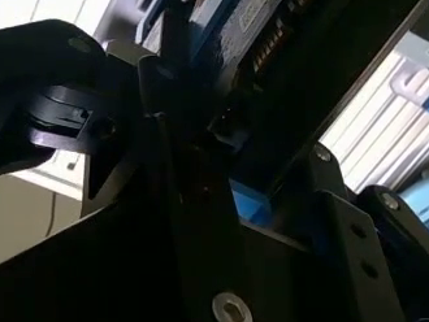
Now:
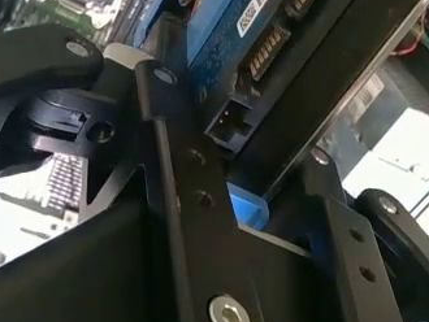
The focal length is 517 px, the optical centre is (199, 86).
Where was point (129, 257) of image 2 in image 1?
on the gripper
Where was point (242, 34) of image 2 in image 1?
moved
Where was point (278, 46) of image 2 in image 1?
moved
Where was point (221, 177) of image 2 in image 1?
on the gripper
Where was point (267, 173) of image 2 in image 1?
moved
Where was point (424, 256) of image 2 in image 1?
on the gripper
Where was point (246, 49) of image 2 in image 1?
moved
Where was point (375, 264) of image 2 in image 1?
on the gripper
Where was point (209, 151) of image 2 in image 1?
on the gripper
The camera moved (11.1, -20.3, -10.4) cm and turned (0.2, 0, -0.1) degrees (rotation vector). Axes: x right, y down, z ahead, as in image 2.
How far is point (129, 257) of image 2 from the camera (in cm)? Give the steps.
In image 1: it moves with the camera, so can't triangulate
Depth by eye ≈ 7.6 cm
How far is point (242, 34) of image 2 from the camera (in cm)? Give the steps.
In image 1: it moved, so can't triangulate
Depth by eye ≈ 11.7 cm
